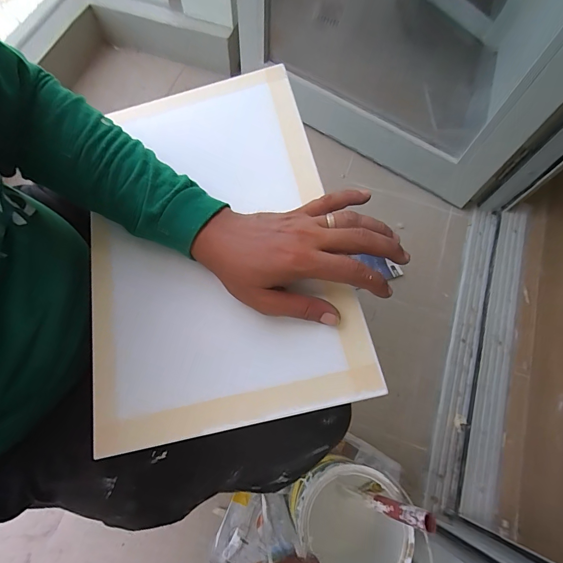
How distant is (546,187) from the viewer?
91.5 centimetres

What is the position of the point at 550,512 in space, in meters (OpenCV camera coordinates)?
(0.576, 0.496, 0.777)

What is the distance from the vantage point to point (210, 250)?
30.7 cm

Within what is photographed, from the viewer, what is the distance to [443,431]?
0.758 m

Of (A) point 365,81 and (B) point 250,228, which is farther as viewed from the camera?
(A) point 365,81

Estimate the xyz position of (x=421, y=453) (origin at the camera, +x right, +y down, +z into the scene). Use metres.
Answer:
(0.291, 0.360, 0.745)

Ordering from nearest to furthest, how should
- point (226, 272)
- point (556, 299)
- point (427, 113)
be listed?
1. point (226, 272)
2. point (556, 299)
3. point (427, 113)

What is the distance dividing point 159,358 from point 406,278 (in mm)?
709

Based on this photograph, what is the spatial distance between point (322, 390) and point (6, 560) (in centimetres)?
77.2

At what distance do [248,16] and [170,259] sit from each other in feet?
2.801

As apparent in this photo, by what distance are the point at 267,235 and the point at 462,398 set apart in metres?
0.695

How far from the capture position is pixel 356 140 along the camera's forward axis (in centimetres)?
98.7

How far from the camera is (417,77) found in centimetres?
113.0

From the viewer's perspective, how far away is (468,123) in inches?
40.37

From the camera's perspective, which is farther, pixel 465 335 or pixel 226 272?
pixel 465 335

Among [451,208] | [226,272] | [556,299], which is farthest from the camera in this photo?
[451,208]

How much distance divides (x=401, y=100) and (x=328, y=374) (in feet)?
3.623

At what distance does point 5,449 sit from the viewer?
322 mm

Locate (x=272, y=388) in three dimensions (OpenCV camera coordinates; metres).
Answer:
(-0.008, 0.094, 0.308)

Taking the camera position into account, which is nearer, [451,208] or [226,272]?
[226,272]

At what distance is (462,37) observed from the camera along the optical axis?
1.038 meters

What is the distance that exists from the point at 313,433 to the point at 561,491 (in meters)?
0.781

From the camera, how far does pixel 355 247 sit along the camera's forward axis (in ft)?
0.976
